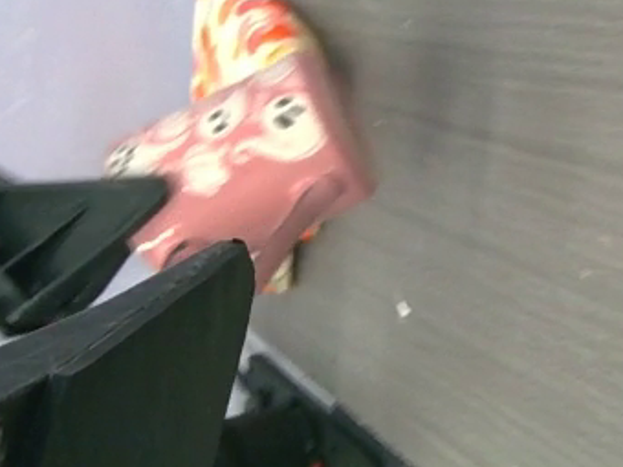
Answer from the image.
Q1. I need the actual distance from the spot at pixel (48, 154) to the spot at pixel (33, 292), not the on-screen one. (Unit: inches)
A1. 16.8

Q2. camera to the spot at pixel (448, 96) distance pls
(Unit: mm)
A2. 473

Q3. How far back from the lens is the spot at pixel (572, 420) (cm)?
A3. 40.4

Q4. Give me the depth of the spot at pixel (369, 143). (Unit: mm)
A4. 554

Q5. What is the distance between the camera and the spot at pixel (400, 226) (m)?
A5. 0.528

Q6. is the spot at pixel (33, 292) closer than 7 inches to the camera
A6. No

